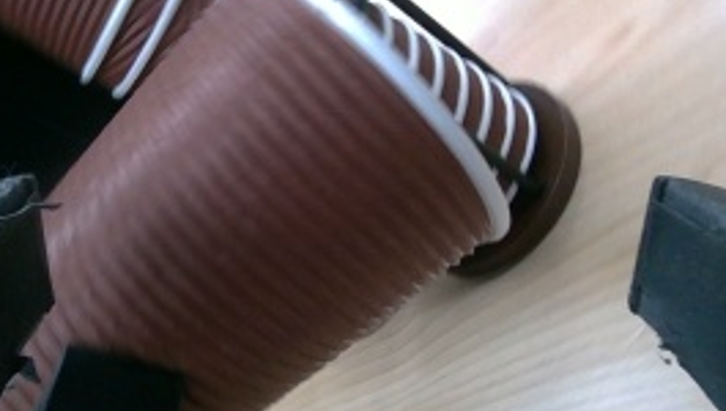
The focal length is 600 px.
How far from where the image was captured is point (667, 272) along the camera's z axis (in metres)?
0.09

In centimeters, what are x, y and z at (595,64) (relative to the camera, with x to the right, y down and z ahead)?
(11.2, -6.9, 30.1)

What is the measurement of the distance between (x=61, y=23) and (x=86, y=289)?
12.4cm

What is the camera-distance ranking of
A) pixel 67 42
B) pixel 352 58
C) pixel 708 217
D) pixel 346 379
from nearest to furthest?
pixel 708 217
pixel 352 58
pixel 67 42
pixel 346 379

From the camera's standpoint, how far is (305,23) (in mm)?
104

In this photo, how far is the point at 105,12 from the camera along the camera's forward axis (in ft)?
0.62

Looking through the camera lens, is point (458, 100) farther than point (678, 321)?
Yes

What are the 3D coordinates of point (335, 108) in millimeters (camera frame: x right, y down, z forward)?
(-5, -17, 105)

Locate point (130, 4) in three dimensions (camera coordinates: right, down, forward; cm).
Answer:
(-7.9, -6.8, 18.9)

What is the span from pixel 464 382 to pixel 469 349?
1.5 cm

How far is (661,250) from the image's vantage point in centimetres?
9.1

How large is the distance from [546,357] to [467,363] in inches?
1.61

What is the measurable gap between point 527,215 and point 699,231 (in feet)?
0.65

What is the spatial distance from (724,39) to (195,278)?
0.24 meters

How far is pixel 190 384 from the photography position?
11.5cm

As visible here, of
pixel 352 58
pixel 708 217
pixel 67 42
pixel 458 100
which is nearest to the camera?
pixel 708 217

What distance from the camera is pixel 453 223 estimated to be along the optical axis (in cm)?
11.9

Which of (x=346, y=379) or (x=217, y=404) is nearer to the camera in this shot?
(x=217, y=404)

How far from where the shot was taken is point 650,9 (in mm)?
289

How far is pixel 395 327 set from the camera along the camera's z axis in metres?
0.34

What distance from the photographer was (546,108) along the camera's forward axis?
293 mm

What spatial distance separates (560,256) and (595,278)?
0.02m

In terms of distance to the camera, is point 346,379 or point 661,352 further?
point 346,379
